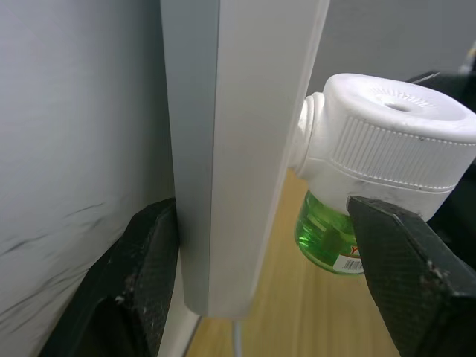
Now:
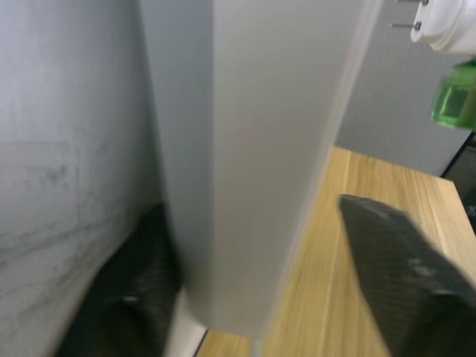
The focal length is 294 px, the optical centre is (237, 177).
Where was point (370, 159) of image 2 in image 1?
hidden
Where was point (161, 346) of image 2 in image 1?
on the gripper
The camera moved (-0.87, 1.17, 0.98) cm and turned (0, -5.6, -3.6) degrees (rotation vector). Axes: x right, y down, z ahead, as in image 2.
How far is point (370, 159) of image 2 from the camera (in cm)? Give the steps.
In image 1: hidden, so can't triangulate
Depth: about 59.0 cm
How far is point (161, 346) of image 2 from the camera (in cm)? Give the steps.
In image 1: it moves with the camera, so can't triangulate
Depth: about 6.8 cm
